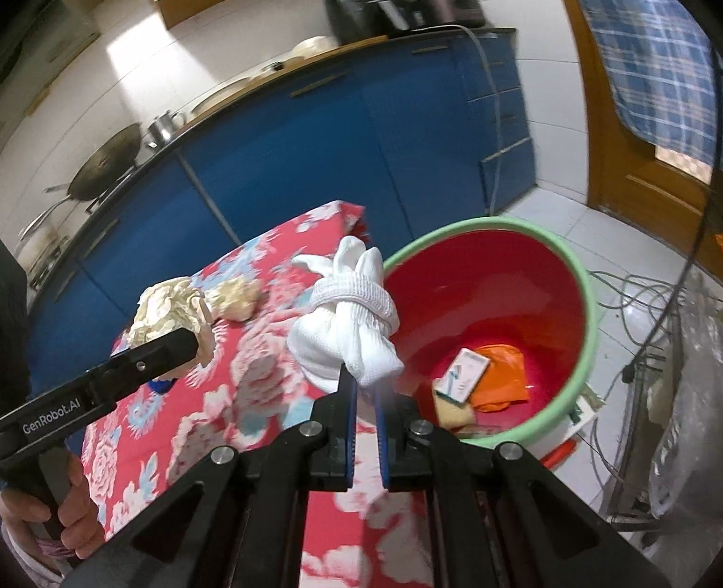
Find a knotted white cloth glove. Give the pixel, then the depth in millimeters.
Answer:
[350,326], 117 millimeters

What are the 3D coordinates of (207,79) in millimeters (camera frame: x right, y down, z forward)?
(-591, -822, 748)

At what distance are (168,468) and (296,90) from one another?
746 millimetres

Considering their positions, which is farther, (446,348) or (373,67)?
(373,67)

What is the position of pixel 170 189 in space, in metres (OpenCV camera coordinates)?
(-0.442, -0.243, 0.527)

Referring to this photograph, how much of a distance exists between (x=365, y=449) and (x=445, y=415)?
0.28m

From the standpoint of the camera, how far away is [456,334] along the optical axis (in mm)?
432

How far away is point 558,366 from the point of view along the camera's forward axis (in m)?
0.30

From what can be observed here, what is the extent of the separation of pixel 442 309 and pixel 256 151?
54.5cm

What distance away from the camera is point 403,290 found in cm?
35.1

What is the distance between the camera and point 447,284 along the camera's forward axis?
363 millimetres

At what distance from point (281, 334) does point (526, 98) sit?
130.7 cm

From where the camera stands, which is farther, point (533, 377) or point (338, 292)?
point (533, 377)

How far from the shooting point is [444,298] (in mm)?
379

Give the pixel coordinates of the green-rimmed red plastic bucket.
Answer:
(585, 289)

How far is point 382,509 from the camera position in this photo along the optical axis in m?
0.13

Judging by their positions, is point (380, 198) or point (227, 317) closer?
point (227, 317)

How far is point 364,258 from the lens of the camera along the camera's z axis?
0.468 feet

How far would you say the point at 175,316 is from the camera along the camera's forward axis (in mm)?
141
